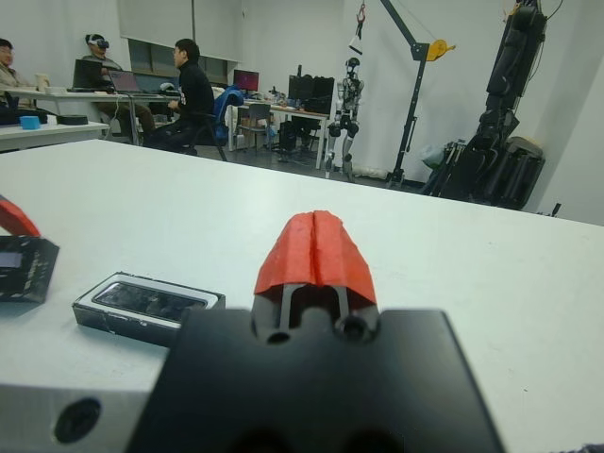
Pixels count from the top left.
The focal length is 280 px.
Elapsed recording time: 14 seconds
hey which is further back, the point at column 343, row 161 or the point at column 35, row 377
point at column 343, row 161
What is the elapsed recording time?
The elapsed recording time is 14 seconds.
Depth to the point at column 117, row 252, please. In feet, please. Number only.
1.1
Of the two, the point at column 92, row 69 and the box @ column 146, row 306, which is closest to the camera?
box @ column 146, row 306
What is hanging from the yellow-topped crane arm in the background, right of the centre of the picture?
It is a humanoid robot.
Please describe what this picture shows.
The picture shows a dark gripper with red-covered fingertips over a white table holding a small black and white box-like object, with people seated at desks and robotic equipment in the room behind.
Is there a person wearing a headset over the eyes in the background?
Yes, there is.
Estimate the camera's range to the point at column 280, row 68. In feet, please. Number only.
12.7
